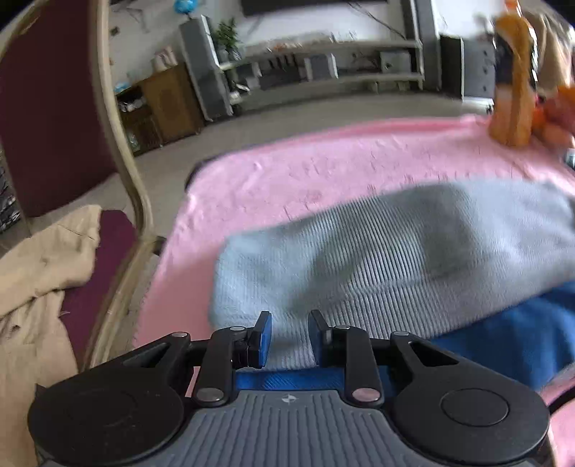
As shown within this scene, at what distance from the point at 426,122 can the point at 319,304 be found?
43.3cm

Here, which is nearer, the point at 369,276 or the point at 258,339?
the point at 258,339

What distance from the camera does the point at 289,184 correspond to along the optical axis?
0.35 metres

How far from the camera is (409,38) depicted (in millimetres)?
1544

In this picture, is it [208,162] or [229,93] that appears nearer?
[208,162]

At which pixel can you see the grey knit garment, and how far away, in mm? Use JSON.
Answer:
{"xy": [377, 259], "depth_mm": 182}

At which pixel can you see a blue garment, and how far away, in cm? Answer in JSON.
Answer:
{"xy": [510, 345], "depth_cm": 11.9}

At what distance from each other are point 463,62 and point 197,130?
2267mm

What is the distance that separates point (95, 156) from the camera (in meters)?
0.31

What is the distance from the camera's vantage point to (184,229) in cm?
32.5

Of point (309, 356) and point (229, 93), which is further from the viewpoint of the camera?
point (229, 93)

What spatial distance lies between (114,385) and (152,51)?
2590mm

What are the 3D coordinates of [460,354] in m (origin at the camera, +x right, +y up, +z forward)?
(0.106, -0.062, 0.132)

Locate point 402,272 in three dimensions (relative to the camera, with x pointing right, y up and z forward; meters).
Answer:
(0.077, -0.013, 0.172)

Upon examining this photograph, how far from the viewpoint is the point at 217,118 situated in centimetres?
199.2

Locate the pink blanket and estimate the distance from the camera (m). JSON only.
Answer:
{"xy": [323, 169], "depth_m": 0.363}

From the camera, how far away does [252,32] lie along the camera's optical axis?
1.61m

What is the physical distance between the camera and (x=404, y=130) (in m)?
0.41

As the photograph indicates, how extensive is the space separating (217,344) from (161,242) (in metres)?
0.31

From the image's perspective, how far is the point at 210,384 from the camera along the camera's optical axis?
0.06 m
